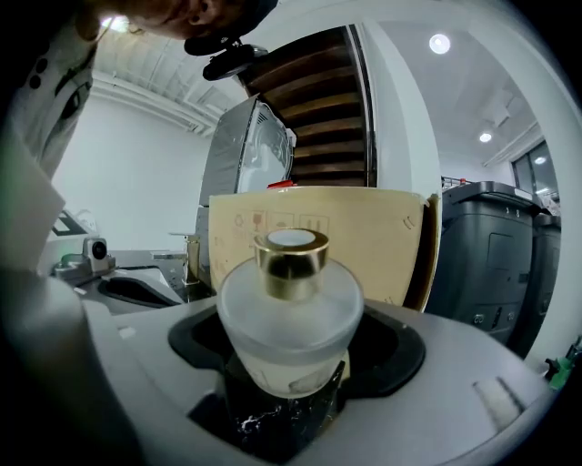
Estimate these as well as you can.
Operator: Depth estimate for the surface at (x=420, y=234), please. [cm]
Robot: 15.5 centimeters
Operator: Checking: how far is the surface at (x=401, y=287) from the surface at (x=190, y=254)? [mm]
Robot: 534 millimeters
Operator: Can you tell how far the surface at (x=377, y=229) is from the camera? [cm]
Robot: 17.7 centimeters
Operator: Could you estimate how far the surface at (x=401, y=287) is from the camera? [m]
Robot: 0.167 meters
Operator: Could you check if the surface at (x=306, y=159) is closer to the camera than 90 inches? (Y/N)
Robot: Y
